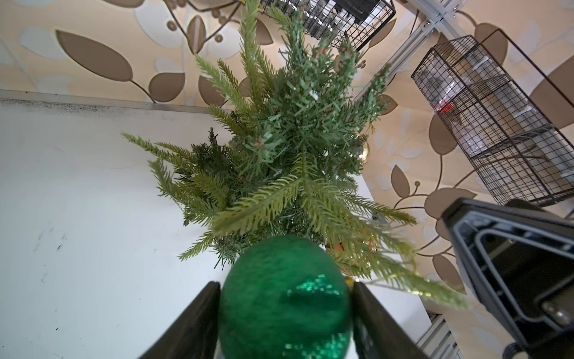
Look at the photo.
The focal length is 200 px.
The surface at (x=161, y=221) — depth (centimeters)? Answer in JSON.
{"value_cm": 38.7}
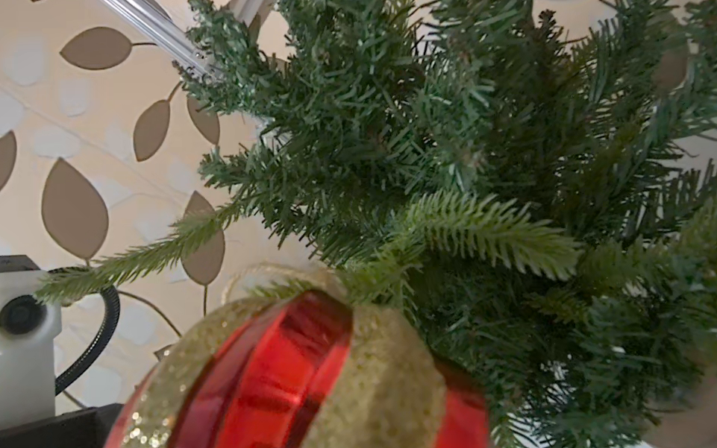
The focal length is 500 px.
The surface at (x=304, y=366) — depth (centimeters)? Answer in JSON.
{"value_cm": 7.3}
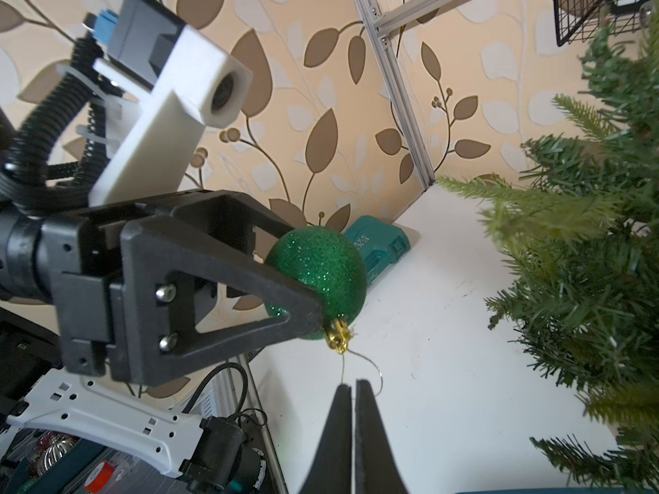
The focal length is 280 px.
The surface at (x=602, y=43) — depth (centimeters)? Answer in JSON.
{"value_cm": 12.7}
